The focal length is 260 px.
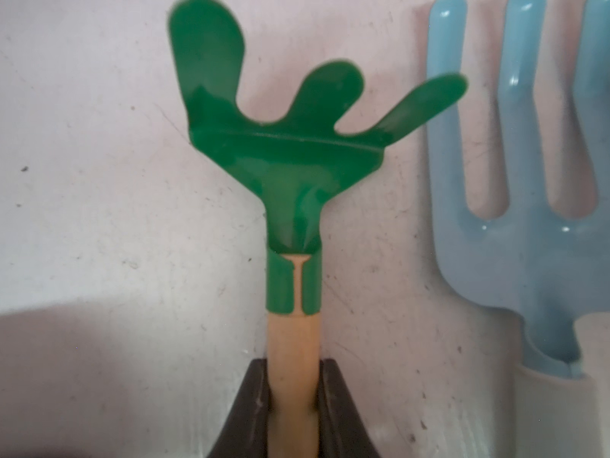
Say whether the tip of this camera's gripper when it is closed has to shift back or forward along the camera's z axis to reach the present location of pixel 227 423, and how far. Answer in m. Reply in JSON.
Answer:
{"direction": "back", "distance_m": 0.030}

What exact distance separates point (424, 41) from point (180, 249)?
13.0cm

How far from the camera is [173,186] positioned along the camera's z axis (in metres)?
0.111

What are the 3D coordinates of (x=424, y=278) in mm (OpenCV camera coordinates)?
(45, 17, 99)

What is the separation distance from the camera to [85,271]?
0.111m

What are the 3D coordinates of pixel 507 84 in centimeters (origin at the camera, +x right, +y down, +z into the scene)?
(7.5, -5.0, 9.7)

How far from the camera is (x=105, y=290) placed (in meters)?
0.110

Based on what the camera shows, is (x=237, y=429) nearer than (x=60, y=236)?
Yes

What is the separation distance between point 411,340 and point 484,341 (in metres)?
0.026

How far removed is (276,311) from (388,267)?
0.047 meters

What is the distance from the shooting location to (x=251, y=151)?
86 mm

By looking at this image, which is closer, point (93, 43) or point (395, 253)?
point (395, 253)

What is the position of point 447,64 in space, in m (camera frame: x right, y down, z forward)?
(0.054, -0.059, 0.099)

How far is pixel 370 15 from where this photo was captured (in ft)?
0.361

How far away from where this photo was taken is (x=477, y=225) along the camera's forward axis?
96 millimetres

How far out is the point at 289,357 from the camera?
80mm

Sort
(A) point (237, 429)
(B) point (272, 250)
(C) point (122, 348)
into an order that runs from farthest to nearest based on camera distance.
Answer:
1. (C) point (122, 348)
2. (B) point (272, 250)
3. (A) point (237, 429)

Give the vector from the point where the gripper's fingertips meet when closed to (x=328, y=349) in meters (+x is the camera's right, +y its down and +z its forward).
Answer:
(0.010, -0.007, 0.006)

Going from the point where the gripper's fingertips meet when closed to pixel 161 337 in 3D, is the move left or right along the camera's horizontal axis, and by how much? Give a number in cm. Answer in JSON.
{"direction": "left", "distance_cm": 5.9}

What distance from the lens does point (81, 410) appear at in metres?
0.107

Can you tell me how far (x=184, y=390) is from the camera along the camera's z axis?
10.5 centimetres

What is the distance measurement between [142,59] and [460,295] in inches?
6.62

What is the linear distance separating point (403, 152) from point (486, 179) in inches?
1.25

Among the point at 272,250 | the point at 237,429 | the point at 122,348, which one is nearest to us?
the point at 237,429

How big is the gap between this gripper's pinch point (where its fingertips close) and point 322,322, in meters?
0.019

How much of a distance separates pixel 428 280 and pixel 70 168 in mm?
164

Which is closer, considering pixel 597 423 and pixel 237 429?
pixel 237 429
